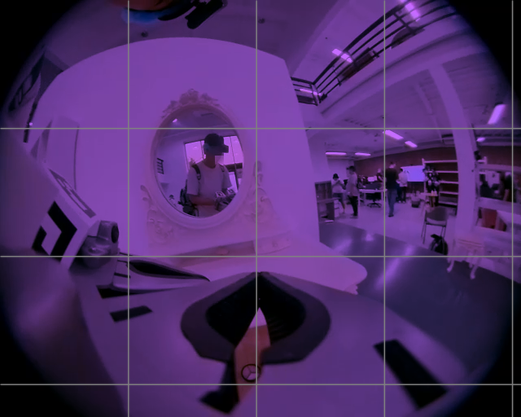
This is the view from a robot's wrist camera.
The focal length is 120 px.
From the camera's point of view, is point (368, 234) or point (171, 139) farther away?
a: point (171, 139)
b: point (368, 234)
b
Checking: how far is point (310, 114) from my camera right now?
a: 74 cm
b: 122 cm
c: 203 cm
c
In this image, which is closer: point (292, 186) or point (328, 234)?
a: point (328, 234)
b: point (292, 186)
b
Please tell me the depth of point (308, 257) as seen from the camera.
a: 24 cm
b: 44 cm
b
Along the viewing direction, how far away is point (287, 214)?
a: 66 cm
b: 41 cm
a
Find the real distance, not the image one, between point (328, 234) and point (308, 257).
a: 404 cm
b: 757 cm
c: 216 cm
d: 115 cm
c
